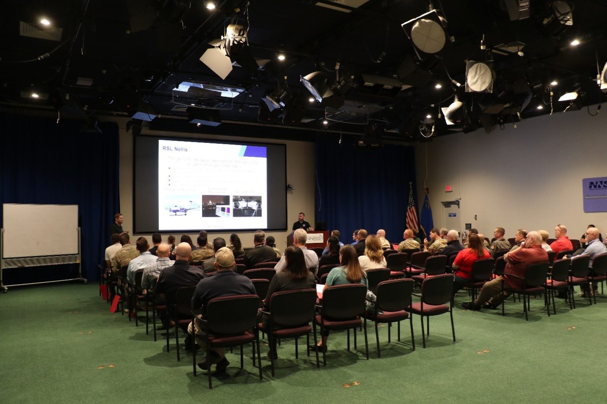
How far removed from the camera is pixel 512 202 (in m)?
13.1

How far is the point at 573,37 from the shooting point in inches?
299

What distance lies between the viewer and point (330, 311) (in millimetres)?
4375

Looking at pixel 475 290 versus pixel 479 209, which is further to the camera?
pixel 479 209

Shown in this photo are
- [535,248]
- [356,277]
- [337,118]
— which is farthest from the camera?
[337,118]

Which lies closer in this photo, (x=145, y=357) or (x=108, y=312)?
(x=145, y=357)

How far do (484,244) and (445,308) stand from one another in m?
4.21

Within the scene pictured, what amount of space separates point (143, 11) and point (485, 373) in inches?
189

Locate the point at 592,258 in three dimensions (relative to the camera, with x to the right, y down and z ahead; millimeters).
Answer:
(4663, 915, 7191)

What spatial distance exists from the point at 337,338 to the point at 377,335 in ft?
3.27

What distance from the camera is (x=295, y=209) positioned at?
1391cm

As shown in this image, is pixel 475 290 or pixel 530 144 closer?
pixel 475 290

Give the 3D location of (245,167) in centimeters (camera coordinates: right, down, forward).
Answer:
(-167, -98, 1279)

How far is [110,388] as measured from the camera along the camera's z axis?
382 centimetres

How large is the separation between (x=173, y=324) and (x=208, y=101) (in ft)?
18.5

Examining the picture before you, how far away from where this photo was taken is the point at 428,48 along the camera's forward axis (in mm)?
5332

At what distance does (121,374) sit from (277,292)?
165 centimetres

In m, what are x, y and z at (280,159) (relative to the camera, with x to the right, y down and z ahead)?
(-0.70, -1.30, 13.51)

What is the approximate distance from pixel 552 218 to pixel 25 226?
1303cm

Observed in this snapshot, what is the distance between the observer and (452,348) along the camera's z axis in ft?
16.0

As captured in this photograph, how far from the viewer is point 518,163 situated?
42.4ft

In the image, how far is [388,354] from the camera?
4707 mm

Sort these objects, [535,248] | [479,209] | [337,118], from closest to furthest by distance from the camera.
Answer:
[535,248]
[337,118]
[479,209]
